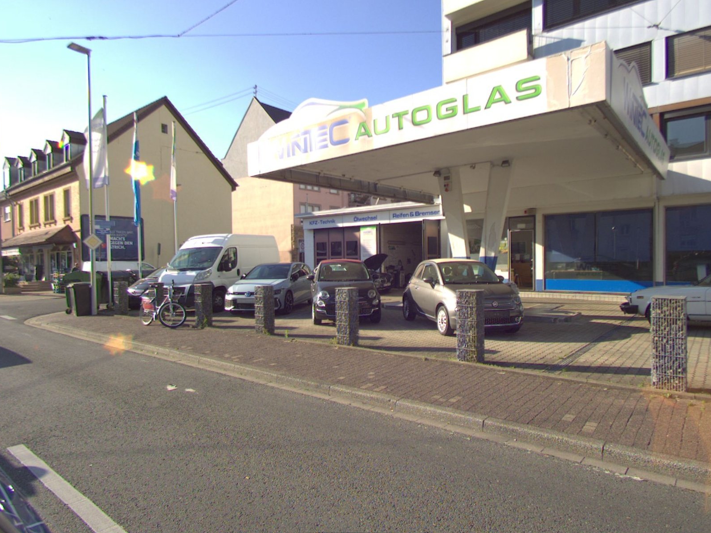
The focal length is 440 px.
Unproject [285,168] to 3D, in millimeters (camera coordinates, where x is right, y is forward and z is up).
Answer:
(-1636, 10302, 2210)

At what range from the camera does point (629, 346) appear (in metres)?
7.15

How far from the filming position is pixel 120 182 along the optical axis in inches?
1145

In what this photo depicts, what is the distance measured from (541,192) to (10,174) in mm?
42242

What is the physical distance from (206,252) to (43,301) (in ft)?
43.3

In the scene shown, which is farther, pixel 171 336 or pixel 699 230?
pixel 699 230

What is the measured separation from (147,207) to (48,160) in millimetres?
8029

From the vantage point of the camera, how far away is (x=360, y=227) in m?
22.7

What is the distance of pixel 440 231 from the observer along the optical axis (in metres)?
19.9

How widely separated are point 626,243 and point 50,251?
114 ft

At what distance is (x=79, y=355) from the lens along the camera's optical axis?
8.07 meters

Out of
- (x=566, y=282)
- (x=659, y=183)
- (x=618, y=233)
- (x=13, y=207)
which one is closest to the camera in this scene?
(x=659, y=183)

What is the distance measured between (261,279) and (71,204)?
67.5 ft

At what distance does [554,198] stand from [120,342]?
1399 centimetres

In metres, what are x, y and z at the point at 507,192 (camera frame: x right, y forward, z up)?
(3.91, 11.46, 1.85)

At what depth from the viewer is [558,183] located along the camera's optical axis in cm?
1545

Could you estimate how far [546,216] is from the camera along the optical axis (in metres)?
16.7

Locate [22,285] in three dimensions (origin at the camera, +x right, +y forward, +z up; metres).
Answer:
(-22.94, 30.39, -1.27)

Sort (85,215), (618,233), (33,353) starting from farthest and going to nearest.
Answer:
1. (85,215)
2. (618,233)
3. (33,353)

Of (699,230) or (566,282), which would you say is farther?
(566,282)

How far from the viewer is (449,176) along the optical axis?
12314 millimetres

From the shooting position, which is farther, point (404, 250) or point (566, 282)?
point (404, 250)

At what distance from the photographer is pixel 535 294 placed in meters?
16.1
